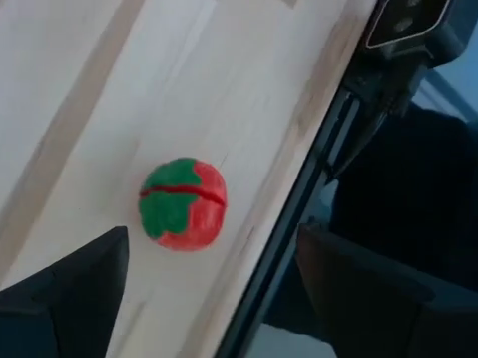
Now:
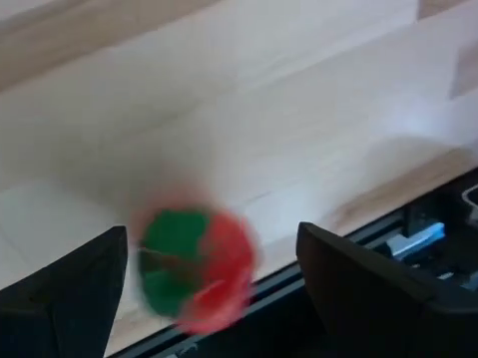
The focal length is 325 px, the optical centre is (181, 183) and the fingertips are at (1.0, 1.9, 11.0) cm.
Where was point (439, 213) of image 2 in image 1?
[370, 68]
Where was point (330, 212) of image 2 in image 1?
[288, 127]
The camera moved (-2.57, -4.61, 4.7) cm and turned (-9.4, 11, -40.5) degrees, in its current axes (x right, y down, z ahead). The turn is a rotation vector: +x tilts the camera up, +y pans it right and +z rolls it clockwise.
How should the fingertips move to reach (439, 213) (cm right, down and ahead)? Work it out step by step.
Match in image 1: (370, 68)
Lens distortion: small
Without the rotation = (370, 68) rotated by (9.4, -11, 40.5) degrees = (346, 148)
Parallax in x = 346 - 439 = -93 px
Pixels from centre = 346 - 181 = 165 px
Depth = (focal length × move right - pixels from centre × move ahead) / parallax = (325 × (-2.57) - 165 × 4.7) / (-93) = (-835.25 - 775.5) / (-93) = -1610.75 / (-93) = 17.3 cm
Right of the camera ≈ 14.0 cm
Down from the camera ≈ 1.7 cm
From the fingertips = (right, down, depth) - fingertips = (14.0, 1.7, 17.3) - (1.0, 1.9, 11.0) = (13.0, -0.2, 6.3) cm
Would the fingertips close on that exact spot? no
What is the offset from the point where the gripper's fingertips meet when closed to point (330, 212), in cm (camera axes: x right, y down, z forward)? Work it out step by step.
Match in image 1: (288, 127)
Lens distortion: small
Without the rotation = (288, 127) rotated by (9.4, -11, 40.5) degrees = (256, 140)
Parallax in x = 256 - 330 = -74 px
Pixels from centre = 256 - 181 = 75 px
Depth = (focal length × move right - pixels from centre × move ahead) / parallax = (325 × (-2.57) - 75 × 4.7) / (-74) = (-835.25 - 352.5) / (-74) = -1187.75 / (-74) = 16.1 cm
Right of the camera = (x - centre x) × depth / focal length = (330 - 181) × 16.1 / 325 = 7.4 cm
Down from the camera = (y - centre y) × depth / focal length = (212 - 183) × 16.1 / 325 = 1.4 cm
From the fingertips = (right, down, depth) - fingertips = (7.4, 1.4, 16.1) - (1.0, 1.9, 11.0) = (6.4, -0.5, 5.1) cm
Would the fingertips close on that exact spot? no
